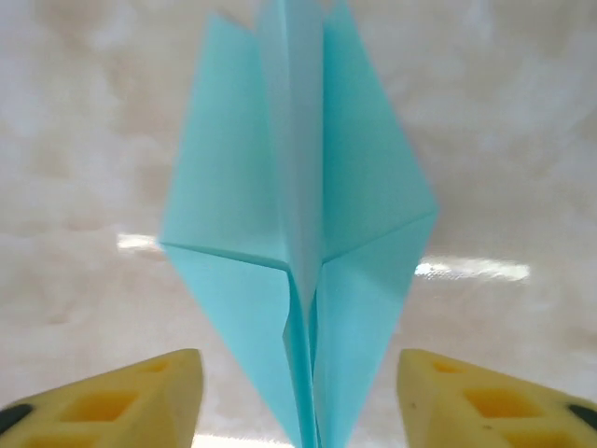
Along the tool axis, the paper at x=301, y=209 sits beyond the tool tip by 2.9 in.
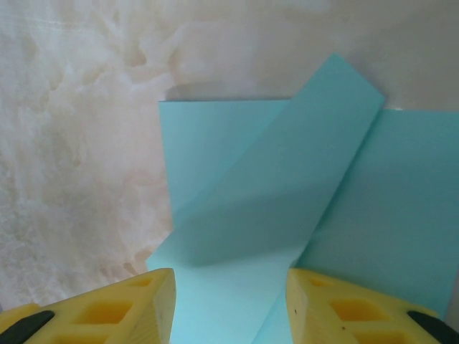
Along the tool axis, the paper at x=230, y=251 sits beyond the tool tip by 0.6 in.
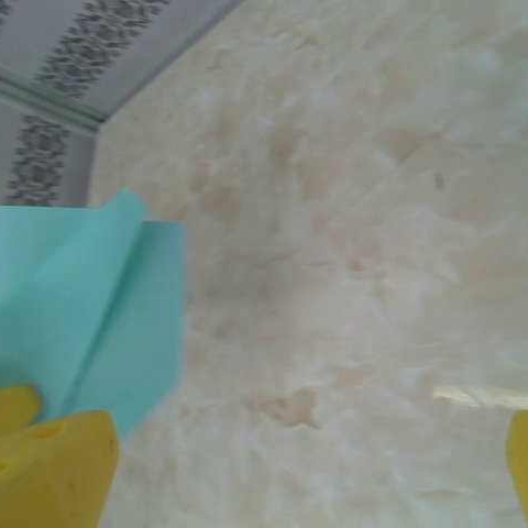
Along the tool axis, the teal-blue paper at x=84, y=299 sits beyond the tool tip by 4.5 in.
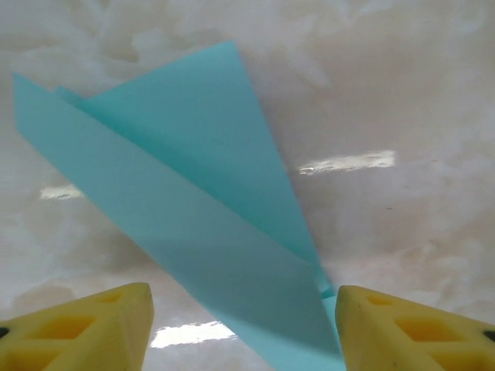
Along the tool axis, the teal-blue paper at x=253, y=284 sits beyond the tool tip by 0.7 in.
